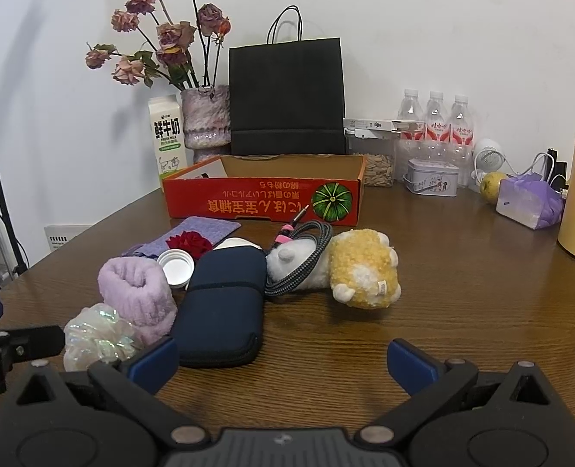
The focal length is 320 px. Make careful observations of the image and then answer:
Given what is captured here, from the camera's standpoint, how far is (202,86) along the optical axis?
667mm

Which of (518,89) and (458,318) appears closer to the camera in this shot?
(458,318)

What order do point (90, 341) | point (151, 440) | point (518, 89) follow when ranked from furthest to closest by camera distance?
point (518, 89), point (90, 341), point (151, 440)

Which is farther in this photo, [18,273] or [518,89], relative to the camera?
[18,273]

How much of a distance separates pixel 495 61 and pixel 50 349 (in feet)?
3.07

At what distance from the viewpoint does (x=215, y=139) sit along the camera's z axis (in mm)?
713

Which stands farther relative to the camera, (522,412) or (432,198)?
(432,198)

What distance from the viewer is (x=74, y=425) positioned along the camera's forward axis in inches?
1.80

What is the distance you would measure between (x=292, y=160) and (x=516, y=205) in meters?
0.47

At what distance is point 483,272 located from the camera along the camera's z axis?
0.34 m

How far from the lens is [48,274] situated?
378 mm

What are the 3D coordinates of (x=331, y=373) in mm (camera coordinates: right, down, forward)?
(32, 100, 215)

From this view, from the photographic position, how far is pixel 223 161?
2.372ft

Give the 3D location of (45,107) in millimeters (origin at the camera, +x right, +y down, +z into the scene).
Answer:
(-914, -511, 902)

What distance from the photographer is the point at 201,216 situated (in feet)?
1.74

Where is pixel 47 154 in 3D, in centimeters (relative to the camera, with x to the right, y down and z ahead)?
(-93.8, -33.8, 98.0)

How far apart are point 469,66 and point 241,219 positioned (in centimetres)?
65.6

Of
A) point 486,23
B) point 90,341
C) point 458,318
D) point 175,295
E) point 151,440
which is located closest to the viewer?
point 151,440

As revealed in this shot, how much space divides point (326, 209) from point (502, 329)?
0.975 ft

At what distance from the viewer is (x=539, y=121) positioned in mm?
606

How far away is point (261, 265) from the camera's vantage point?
0.30 metres

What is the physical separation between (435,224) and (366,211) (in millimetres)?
120

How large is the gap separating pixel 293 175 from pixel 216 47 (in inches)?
16.59
